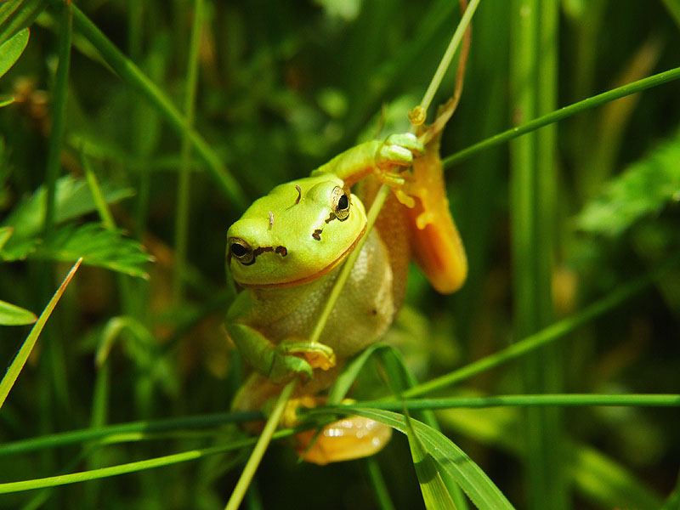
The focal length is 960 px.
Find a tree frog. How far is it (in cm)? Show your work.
Location: (310, 266)
Edge pixels: (259, 406), (410, 133)
Span in pixels = sqrt((410 - 259)^2 + (406 - 133)^2) = 312 px
Physical span: about 3.7 cm
Depth = focal length * physical span / span in pixels = 960 * 3.7 / 312 = 11.4 cm
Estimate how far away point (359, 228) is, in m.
0.11
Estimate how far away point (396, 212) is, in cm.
12.1
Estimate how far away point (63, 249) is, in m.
0.12
